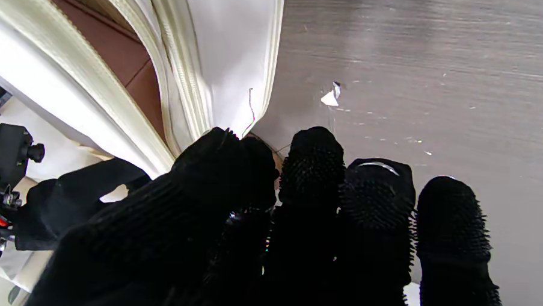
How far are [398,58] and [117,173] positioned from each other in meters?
0.21

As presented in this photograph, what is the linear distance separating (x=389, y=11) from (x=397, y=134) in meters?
0.10

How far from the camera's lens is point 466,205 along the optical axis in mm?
95

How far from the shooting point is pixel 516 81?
0.499 feet

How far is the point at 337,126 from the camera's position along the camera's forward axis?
0.26 metres

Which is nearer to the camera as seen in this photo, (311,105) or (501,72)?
(501,72)

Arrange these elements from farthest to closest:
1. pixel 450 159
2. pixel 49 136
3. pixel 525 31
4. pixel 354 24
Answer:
1. pixel 49 136
2. pixel 450 159
3. pixel 354 24
4. pixel 525 31

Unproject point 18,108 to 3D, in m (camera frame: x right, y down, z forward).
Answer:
(-0.708, -0.126, 0.910)

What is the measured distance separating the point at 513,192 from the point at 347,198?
18.9cm

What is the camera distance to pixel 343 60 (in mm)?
195

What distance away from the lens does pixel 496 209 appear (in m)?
0.24

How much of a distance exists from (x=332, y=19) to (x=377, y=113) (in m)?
0.07

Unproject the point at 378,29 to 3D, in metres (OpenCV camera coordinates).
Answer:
(0.055, -0.063, 0.166)

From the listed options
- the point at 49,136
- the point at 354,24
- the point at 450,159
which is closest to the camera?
the point at 354,24

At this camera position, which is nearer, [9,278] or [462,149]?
[462,149]

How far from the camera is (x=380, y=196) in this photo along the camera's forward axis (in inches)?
3.49

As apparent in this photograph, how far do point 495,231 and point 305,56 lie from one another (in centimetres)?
21.5

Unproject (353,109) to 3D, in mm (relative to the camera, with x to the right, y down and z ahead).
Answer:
(58, -30, 230)

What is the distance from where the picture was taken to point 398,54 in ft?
0.56

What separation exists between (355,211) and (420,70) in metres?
0.12

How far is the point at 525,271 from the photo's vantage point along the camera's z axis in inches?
11.89

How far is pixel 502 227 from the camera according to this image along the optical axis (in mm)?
261
